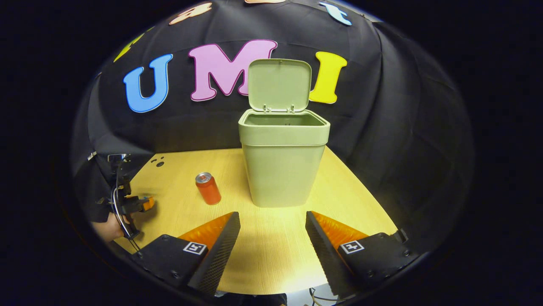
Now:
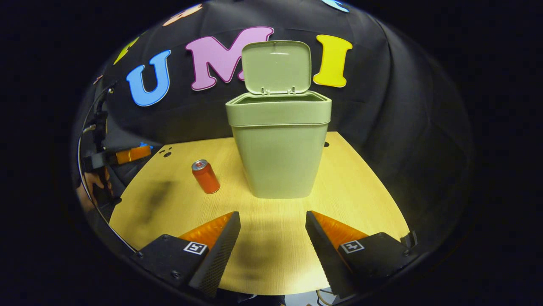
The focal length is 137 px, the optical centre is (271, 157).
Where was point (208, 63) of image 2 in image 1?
[209, 73]
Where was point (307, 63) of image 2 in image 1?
[307, 84]
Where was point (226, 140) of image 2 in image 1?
[220, 151]
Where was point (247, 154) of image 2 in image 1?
[255, 169]
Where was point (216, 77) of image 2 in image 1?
[216, 88]
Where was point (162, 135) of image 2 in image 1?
[154, 143]
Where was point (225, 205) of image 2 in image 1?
hidden
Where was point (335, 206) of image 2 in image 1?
[328, 212]
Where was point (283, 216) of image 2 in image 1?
[284, 223]
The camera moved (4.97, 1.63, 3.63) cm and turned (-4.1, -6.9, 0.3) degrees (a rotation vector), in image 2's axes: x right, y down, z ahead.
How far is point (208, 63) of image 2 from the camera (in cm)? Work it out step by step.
In image 1: (209, 73)
Lens distortion: too large to triangulate
Estimated depth: about 36.2 cm
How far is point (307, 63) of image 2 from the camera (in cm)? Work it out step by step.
In image 1: (307, 84)
Lens distortion: too large to triangulate
Estimated depth: about 29.0 cm
